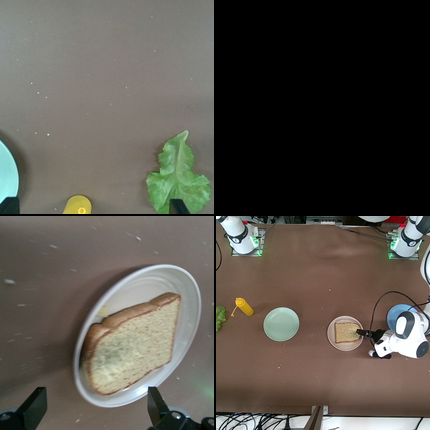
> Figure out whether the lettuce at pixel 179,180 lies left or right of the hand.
Right
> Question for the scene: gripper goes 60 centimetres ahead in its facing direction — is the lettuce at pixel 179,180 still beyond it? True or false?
False
